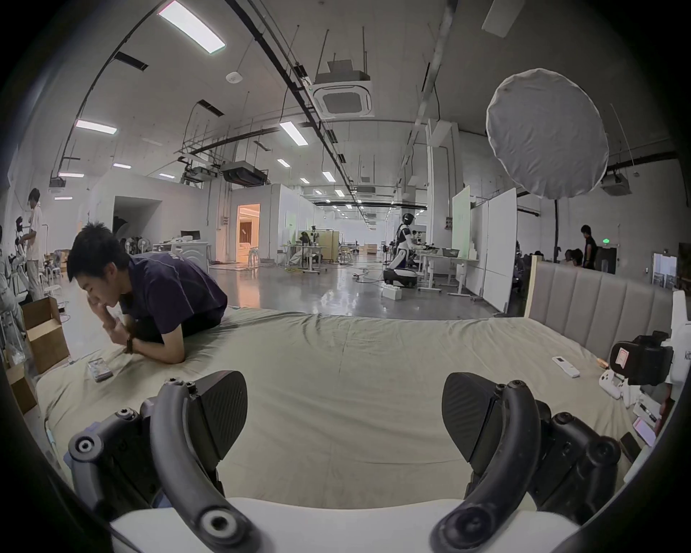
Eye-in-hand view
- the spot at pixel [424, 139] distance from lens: 5.46 m.
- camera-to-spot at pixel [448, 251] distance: 3.55 m.
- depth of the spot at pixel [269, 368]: 0.53 m.
